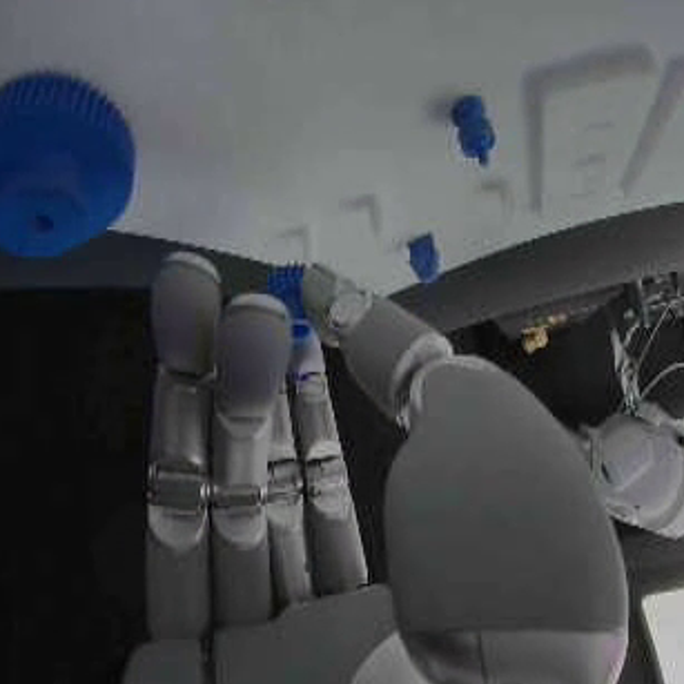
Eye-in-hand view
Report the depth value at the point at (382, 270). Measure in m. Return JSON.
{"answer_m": 0.247}
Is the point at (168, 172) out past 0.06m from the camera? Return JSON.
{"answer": true}
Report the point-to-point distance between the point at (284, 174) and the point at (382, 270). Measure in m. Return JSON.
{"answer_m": 0.138}
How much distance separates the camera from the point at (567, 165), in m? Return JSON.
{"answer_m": 0.123}
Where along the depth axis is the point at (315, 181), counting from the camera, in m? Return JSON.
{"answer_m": 0.131}
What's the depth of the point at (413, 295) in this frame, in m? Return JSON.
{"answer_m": 0.357}
